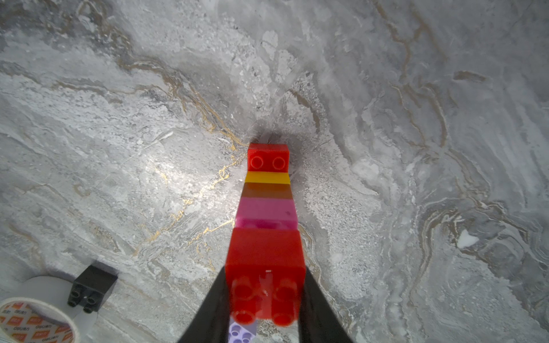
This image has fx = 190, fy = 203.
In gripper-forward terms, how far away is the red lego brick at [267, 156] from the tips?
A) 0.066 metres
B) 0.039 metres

A

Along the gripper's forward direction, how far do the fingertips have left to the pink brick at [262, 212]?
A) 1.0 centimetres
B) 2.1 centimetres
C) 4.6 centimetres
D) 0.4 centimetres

B

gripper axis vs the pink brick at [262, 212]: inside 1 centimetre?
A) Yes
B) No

B

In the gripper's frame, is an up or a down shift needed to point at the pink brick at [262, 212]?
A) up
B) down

A

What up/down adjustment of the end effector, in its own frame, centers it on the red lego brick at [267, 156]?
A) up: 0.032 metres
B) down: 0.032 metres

A

